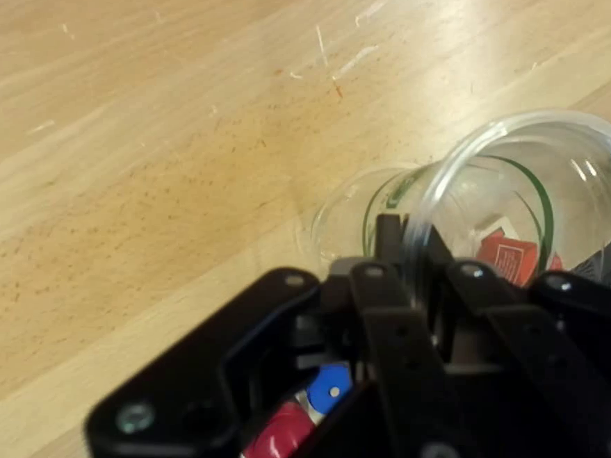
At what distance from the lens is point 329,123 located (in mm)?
364

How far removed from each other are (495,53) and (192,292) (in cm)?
28.6

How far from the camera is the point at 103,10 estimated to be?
33.2cm

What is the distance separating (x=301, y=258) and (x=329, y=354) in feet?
0.80

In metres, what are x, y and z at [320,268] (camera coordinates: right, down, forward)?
(0.011, 0.029, 0.369)

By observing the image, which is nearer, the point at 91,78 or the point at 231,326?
the point at 231,326

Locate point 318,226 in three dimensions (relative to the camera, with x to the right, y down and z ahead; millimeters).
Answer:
(9, -2, 367)

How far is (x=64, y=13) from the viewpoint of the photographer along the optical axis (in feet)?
1.07

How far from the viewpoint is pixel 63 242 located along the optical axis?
1.101 feet

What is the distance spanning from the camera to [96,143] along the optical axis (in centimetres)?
33.6

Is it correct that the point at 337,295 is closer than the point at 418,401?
No

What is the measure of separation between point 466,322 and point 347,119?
274 millimetres

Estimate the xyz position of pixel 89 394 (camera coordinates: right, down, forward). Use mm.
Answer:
(-144, 110, 345)

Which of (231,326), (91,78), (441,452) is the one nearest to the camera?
(441,452)

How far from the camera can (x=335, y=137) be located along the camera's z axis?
0.37m

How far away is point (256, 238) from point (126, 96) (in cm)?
12.6

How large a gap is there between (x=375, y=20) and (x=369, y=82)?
44 mm

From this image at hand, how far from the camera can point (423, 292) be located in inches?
5.63

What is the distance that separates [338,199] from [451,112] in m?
0.11

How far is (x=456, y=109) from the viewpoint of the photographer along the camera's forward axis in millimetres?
382

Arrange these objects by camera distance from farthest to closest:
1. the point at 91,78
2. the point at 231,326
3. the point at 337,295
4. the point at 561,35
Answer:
the point at 561,35 > the point at 91,78 > the point at 337,295 > the point at 231,326

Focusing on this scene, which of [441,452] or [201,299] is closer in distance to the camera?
[441,452]

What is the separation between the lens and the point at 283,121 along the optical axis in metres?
0.36
